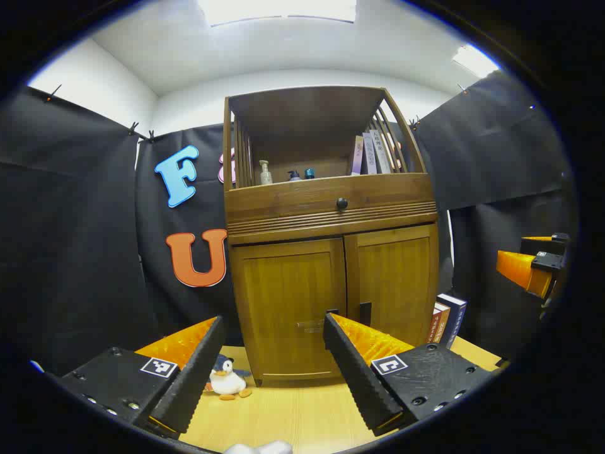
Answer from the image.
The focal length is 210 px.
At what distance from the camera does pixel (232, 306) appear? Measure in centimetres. Approximately 80.7 cm.
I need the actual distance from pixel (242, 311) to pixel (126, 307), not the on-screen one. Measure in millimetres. Approximately 612 mm.
